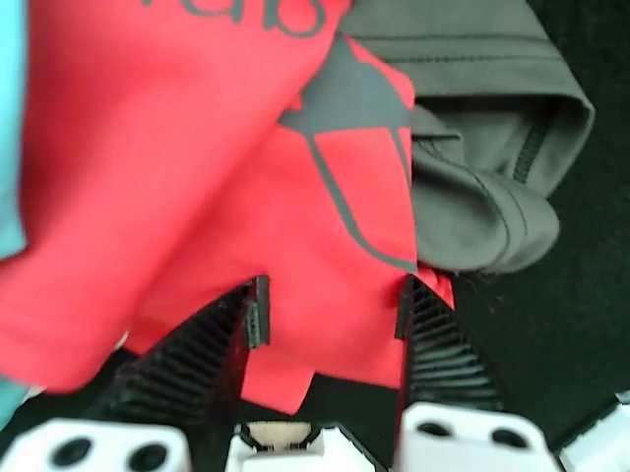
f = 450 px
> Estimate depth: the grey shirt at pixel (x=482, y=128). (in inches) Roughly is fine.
7 inches
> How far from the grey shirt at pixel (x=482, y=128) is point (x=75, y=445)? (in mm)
157 millimeters
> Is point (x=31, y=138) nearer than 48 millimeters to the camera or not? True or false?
False
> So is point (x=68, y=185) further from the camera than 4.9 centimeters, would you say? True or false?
True
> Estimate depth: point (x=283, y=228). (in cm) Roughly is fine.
14 centimeters
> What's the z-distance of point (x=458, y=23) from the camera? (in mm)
146 millimeters
